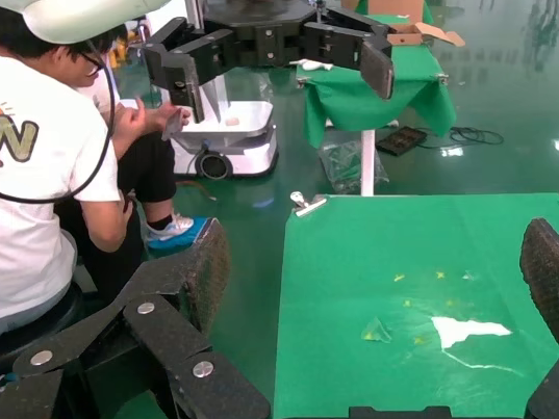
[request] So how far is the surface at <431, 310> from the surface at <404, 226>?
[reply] About 0.207 metres.
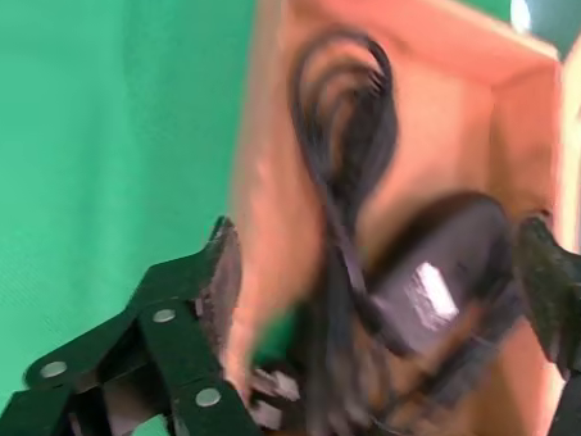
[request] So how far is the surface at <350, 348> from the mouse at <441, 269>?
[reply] About 0.068 metres.
